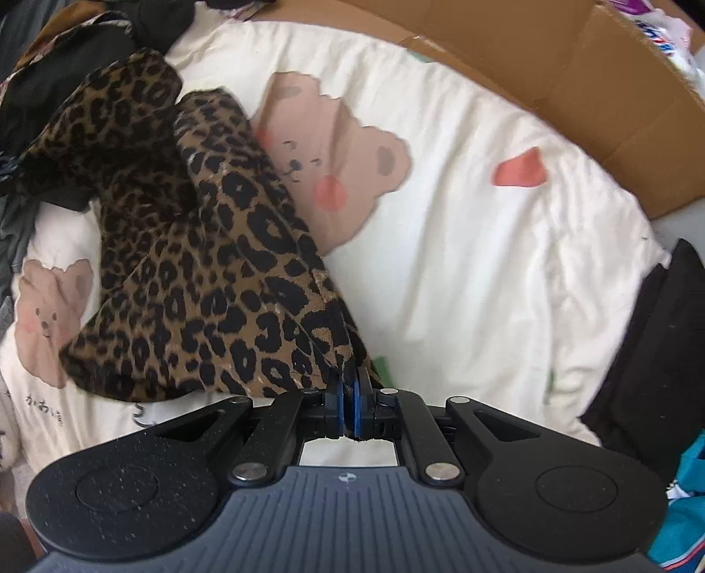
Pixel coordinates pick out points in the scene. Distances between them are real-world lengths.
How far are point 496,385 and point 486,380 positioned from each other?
0.014 meters

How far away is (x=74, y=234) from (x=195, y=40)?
13.89 inches

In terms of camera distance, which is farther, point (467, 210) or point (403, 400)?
point (467, 210)

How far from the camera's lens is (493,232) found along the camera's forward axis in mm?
319

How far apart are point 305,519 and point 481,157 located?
38.4 centimetres

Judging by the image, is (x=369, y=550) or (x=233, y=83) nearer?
(x=369, y=550)

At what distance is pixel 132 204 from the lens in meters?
0.316

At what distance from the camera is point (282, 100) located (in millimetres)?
345

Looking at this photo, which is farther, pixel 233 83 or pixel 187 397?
pixel 233 83

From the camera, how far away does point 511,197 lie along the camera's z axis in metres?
0.323

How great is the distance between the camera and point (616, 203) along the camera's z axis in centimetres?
30.4

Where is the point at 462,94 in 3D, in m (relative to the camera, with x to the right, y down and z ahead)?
(0.144, -0.262, 0.346)

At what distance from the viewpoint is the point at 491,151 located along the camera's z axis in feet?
1.094

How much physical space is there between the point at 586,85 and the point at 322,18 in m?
0.424

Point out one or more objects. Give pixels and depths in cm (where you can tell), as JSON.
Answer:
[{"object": "leopard-print garment", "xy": [211, 273]}, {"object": "cream bedsheet", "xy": [463, 264], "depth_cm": 31.5}]

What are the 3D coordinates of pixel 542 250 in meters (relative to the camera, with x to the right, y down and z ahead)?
(0.211, -0.053, 0.314)

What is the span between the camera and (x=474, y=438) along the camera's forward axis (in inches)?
2.73

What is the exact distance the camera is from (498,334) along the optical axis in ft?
0.997
